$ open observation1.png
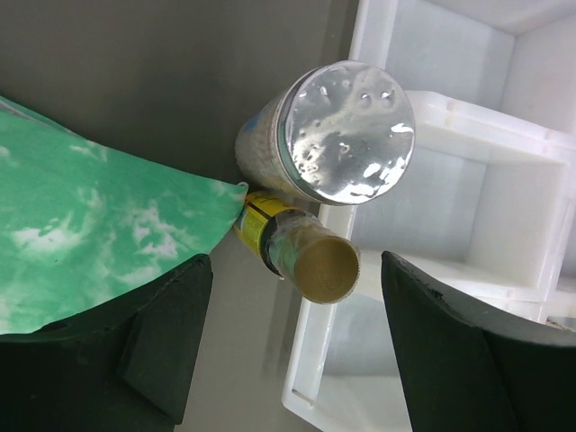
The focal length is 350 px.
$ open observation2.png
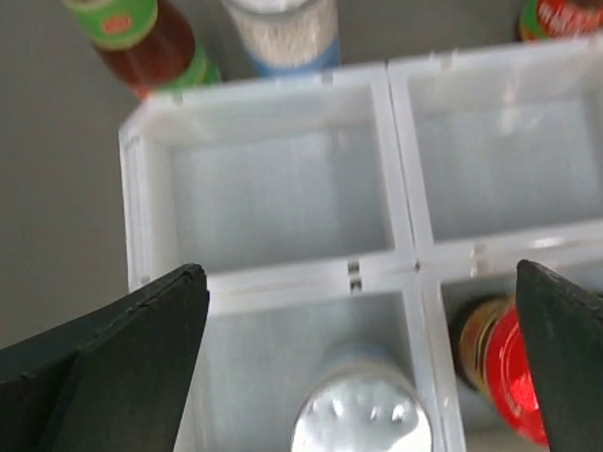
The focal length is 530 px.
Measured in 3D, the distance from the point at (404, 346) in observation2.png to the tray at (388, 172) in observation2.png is 10 centimetres.
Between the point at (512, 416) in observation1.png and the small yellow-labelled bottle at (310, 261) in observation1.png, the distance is 8 centimetres.
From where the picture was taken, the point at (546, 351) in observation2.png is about 12 centimetres away.
